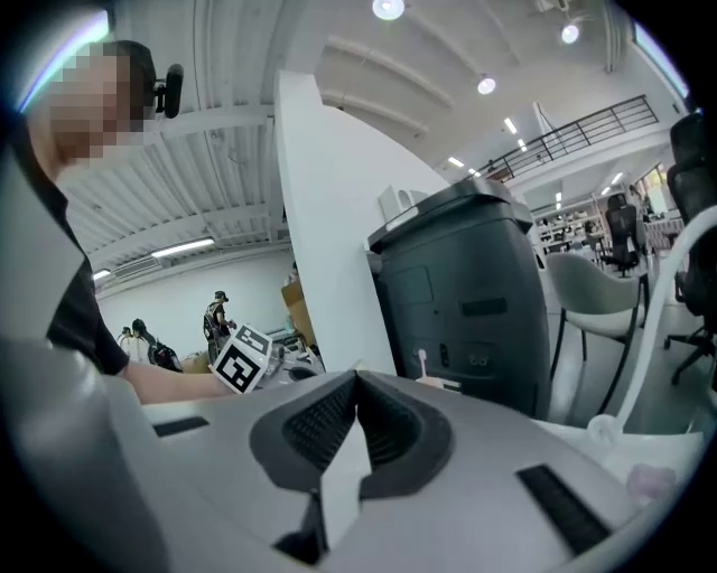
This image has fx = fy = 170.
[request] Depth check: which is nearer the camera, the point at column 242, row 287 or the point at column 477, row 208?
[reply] point at column 477, row 208
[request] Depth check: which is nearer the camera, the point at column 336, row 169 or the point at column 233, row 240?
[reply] point at column 336, row 169
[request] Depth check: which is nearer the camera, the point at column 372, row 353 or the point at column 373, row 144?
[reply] point at column 372, row 353
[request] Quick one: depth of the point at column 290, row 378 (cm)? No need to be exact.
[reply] 23
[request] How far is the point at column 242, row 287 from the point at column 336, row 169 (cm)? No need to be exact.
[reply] 347
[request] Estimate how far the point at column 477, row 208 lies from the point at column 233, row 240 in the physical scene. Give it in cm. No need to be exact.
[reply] 398
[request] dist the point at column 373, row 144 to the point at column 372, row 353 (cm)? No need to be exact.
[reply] 262
